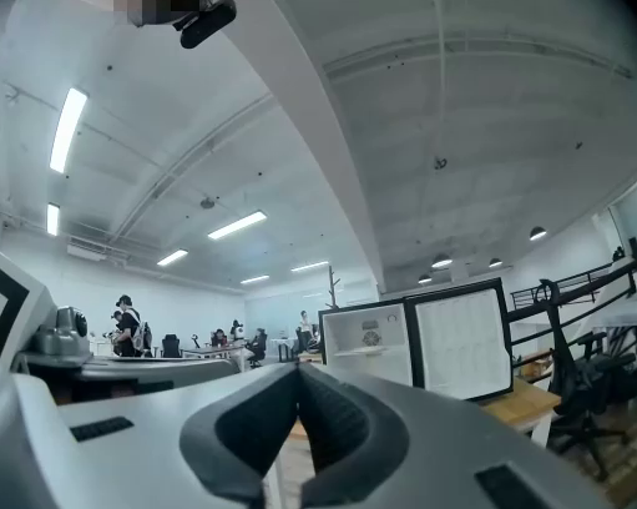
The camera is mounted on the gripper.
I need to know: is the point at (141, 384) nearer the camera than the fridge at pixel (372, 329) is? Yes.
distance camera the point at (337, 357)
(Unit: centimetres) 86.3 cm.
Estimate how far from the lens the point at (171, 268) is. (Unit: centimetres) 451.2 cm.
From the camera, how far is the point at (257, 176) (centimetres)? 292.5 cm.
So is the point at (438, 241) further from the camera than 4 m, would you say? Yes.
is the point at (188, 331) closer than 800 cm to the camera Yes.
